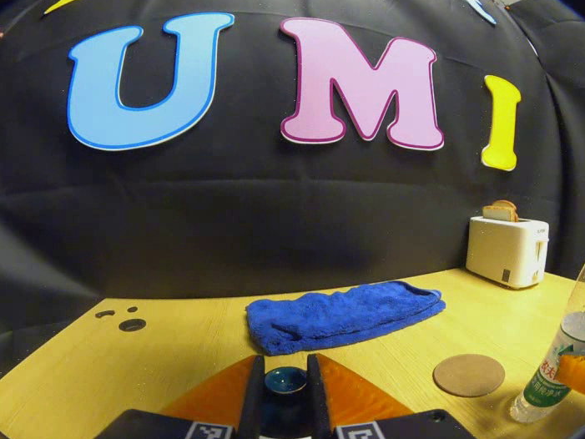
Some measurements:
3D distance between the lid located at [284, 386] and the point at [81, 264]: 56.1 centimeters
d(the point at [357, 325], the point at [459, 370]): 17.5 centimeters
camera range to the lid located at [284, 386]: 10.5 centimeters
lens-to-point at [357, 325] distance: 36.2 centimeters
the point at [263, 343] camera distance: 33.5 centimeters
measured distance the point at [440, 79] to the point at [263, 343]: 68.4 centimeters
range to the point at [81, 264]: 43.7 centimeters
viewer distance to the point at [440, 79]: 45.8 centimeters
